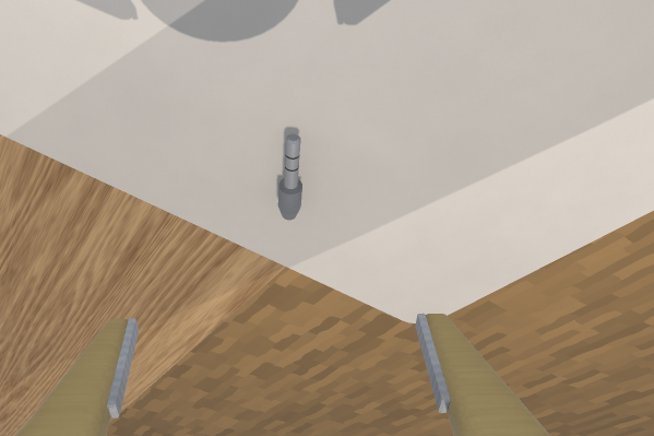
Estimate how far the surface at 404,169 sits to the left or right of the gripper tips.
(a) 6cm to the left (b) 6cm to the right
(b) 6cm to the right
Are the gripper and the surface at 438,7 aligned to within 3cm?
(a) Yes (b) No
(b) No
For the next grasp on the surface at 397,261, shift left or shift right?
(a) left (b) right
(b) right
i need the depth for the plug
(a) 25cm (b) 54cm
(a) 25cm
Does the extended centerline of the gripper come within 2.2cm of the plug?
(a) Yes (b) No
(b) No
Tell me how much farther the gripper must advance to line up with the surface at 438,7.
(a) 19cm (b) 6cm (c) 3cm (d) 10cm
(d) 10cm
